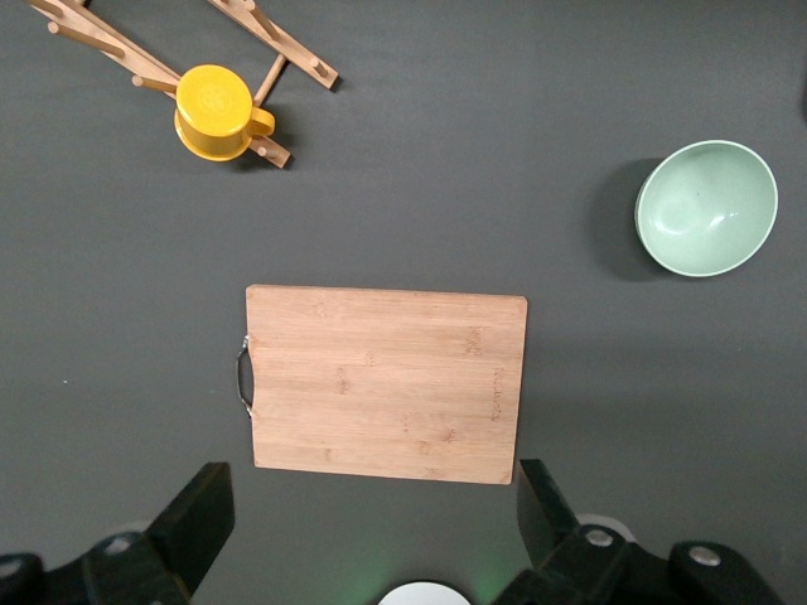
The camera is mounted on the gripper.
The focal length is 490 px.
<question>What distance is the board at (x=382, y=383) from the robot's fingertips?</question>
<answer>0.431 m away.</answer>
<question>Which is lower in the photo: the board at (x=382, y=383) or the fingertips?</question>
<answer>In the photo, the fingertips appear lower than the board at (x=382, y=383).</answer>
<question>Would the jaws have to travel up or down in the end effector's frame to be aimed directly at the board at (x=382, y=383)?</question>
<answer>Move down.</answer>
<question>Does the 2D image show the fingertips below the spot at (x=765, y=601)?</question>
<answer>No.</answer>
